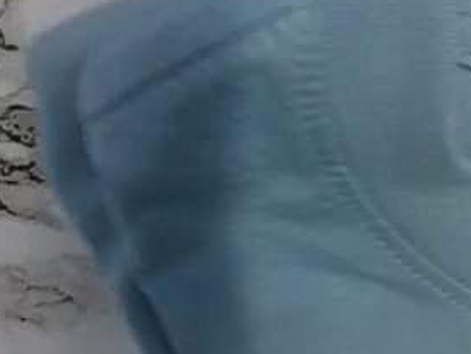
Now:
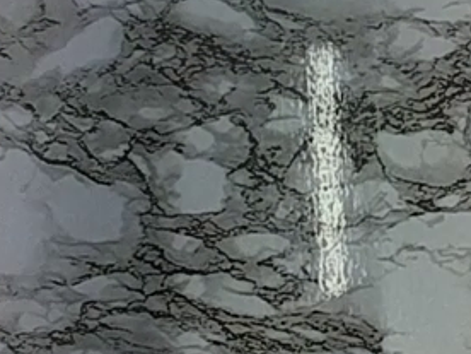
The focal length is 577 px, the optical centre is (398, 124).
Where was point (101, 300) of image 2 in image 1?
out of view
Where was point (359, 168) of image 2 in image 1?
out of view
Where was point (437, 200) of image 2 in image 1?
out of view
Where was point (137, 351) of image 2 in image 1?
out of view
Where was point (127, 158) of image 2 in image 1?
out of view
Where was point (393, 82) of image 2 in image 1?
out of view
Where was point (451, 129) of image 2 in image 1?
out of view
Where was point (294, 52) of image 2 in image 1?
out of view
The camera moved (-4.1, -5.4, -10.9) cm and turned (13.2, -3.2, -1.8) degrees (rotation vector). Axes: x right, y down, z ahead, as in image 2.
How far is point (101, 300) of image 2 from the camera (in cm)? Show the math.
In image 1: out of view, so can't triangulate
Depth by eye ~ 18.9 cm
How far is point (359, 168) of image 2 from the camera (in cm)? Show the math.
In image 1: out of view, so can't triangulate
Depth by eye ~ 22.6 cm
